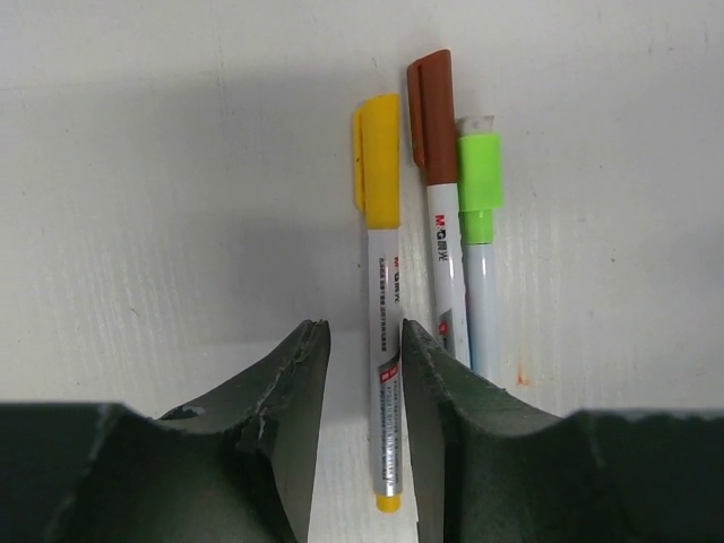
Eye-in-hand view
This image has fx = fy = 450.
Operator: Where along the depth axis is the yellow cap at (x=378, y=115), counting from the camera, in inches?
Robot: Close to 5.4 inches.
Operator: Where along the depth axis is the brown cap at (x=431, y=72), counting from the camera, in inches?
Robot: Close to 5.3 inches.
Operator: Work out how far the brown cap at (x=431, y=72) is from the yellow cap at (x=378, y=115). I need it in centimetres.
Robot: My estimate is 2.1 centimetres.
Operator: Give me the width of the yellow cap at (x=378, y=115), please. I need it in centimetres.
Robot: It measures about 1.4 centimetres.
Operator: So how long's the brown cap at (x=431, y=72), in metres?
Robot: close to 0.038 metres
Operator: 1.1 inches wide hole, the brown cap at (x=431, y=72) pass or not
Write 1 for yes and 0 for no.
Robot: 1
